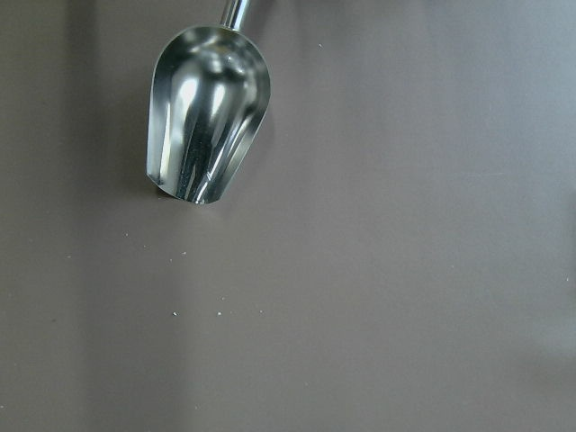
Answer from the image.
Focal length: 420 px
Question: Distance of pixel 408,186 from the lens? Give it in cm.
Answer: About 39 centimeters from the camera.

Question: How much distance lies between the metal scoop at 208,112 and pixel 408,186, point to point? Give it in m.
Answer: 0.19 meters

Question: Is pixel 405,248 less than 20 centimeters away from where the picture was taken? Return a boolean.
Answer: False

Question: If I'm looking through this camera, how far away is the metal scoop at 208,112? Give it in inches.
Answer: Approximately 14 inches.

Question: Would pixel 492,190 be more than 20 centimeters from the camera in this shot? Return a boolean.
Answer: True

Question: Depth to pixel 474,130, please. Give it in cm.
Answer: Somewhere near 40 centimeters.

